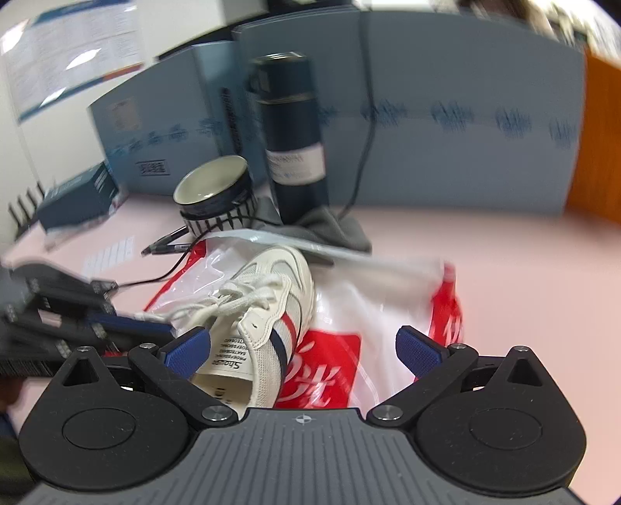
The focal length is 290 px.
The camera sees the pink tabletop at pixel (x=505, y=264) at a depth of 11.1 in.
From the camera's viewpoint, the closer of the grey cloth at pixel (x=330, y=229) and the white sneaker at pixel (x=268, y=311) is the white sneaker.
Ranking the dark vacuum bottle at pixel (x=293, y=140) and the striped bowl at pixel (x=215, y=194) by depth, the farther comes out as the striped bowl.
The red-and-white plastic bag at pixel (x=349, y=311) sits 10.1 in from the camera.
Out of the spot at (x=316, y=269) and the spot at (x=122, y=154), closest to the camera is the spot at (x=316, y=269).
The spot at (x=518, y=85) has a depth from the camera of 9.1 in.
